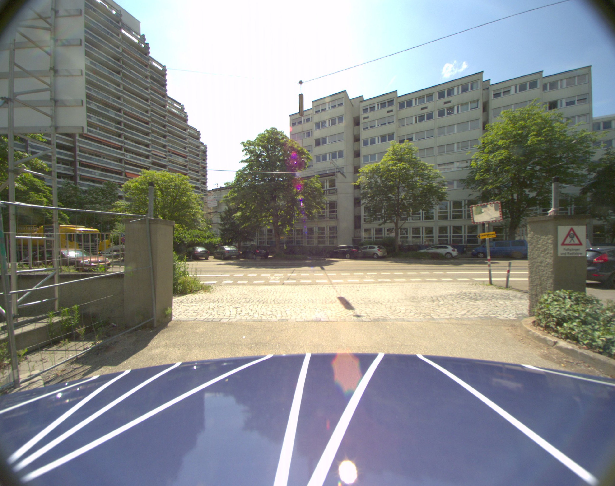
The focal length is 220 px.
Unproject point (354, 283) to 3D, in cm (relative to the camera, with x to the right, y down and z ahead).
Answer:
(205, 171, 958)

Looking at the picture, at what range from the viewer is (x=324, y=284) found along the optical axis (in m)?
9.65

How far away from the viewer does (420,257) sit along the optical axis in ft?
72.2

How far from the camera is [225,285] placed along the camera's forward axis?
9.63 m

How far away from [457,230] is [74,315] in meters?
40.8

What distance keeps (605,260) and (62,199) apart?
5678cm

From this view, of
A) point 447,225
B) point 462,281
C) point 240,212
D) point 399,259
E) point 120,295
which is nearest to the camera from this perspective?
point 120,295

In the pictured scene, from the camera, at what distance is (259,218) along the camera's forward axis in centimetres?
2683

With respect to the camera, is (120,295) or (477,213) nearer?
(120,295)

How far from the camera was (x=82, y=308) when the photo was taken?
3834mm

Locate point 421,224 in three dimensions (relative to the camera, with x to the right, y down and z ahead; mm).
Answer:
(17698, -3252, 33982)

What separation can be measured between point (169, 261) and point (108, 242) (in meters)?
1.04

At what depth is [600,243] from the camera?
31835 millimetres

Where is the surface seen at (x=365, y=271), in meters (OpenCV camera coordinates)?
(3.45, 1.58, 13.08)

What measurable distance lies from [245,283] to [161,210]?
19.8 meters

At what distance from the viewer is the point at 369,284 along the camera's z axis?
9479 mm

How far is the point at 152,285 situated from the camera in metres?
3.80

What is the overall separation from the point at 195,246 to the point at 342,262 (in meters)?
20.7

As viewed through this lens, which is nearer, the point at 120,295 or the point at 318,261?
the point at 120,295

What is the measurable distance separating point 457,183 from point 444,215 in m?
6.17

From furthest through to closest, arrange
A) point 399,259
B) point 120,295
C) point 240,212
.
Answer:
point 240,212 → point 399,259 → point 120,295

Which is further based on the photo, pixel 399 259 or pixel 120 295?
pixel 399 259

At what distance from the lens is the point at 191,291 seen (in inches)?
289
